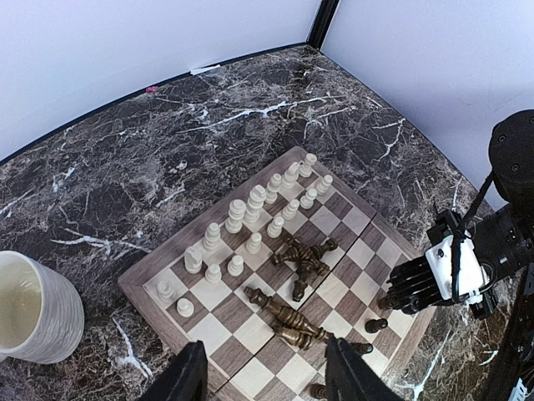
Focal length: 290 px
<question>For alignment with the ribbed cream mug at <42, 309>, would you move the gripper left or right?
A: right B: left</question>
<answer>B</answer>
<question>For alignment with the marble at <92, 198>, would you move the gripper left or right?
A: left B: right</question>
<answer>A</answer>
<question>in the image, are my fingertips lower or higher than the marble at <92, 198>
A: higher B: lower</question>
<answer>B</answer>
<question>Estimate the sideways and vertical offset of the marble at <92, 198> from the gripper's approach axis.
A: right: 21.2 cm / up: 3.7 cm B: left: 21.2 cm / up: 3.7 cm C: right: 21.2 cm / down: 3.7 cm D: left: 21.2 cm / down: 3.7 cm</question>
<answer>D</answer>
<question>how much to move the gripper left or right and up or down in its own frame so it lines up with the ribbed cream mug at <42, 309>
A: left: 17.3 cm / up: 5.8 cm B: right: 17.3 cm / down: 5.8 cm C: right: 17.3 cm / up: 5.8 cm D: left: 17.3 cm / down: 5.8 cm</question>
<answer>D</answer>
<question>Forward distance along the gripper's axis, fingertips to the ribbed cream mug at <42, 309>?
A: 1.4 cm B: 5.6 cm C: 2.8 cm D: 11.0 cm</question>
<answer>B</answer>
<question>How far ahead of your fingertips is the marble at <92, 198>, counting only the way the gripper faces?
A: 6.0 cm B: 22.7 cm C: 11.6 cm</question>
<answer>B</answer>
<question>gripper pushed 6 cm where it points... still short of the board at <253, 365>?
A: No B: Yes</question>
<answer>B</answer>
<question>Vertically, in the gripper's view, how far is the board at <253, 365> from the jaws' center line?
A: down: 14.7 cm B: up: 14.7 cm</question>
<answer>A</answer>
